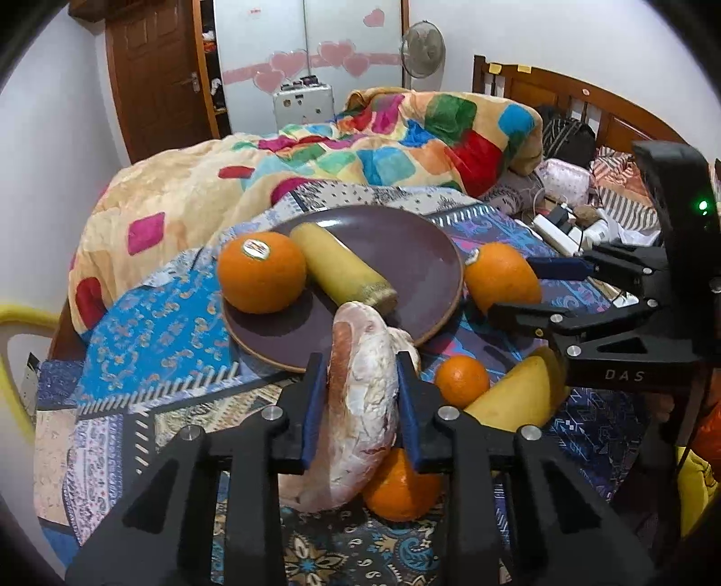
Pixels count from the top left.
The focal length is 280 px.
**Question:** Tell me the distance between the camera and point 589,343.
**Answer:** 91 mm.

**Question:** Give the depth of point 250,428 relative to the camera.
**Answer:** 68 mm.

**Question:** How far from the camera would you say point 280,469 is?
**Answer:** 63 mm.

**Question:** How far away from the viewer does point 279,210 sit?
**Answer:** 400 mm.

**Question:** From the camera's point of view, is point 174,176 or point 212,121 farther away?
**Answer:** Point 212,121.

